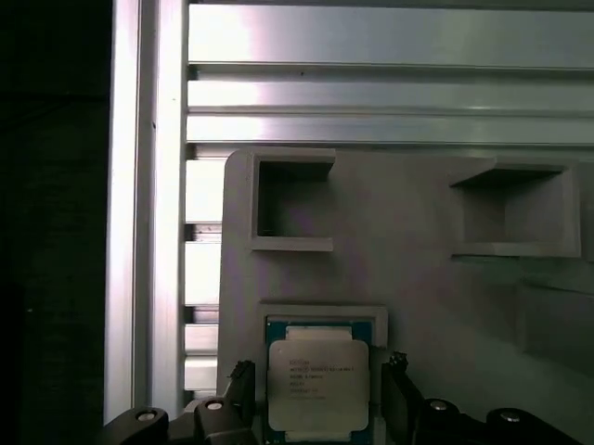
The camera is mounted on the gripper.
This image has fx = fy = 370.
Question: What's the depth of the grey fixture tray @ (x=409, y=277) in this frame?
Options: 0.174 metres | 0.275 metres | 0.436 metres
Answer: 0.174 metres

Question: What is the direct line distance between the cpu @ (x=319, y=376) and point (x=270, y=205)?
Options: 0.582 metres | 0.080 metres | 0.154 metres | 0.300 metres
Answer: 0.080 metres

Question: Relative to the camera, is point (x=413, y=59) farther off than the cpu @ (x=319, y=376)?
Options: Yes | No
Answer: Yes

